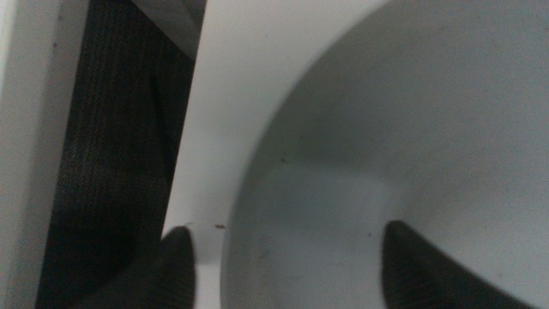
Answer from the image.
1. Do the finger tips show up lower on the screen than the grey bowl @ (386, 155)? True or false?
true
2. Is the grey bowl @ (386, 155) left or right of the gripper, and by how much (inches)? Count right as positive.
1.4
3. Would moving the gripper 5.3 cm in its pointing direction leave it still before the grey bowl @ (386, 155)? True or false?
false
